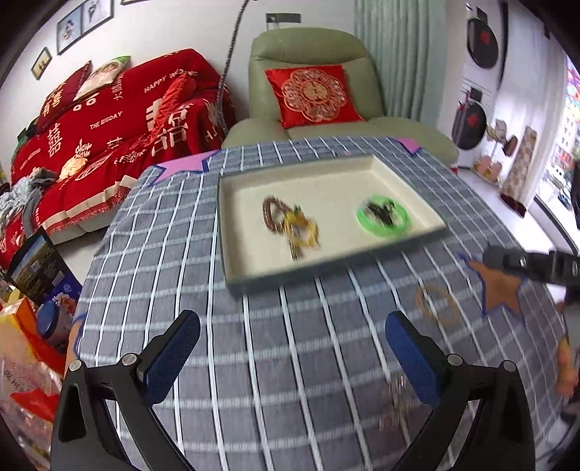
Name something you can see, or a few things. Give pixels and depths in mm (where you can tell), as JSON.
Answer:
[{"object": "brown bead bracelet", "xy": [272, 214]}, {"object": "cream tray", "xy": [254, 254], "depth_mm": 257}]

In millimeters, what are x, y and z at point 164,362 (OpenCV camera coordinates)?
(-49, 44, 68)

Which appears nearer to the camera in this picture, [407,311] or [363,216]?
[407,311]

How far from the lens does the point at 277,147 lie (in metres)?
0.47

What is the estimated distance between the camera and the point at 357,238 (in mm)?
269

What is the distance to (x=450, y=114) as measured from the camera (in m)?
0.90

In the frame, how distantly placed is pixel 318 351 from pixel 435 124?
1260mm

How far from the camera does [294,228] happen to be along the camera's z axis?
0.887 feet

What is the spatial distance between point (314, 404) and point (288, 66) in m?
1.30

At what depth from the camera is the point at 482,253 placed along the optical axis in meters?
0.25

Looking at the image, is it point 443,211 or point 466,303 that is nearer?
point 466,303

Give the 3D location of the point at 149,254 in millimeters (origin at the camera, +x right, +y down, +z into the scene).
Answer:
(-198, 9, 265)

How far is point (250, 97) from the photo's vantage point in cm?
99.5

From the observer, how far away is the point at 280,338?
0.19 m

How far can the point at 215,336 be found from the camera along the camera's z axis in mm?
192

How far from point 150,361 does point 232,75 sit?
66.04 inches

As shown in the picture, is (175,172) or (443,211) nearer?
(443,211)

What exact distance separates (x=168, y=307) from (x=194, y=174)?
0.29m
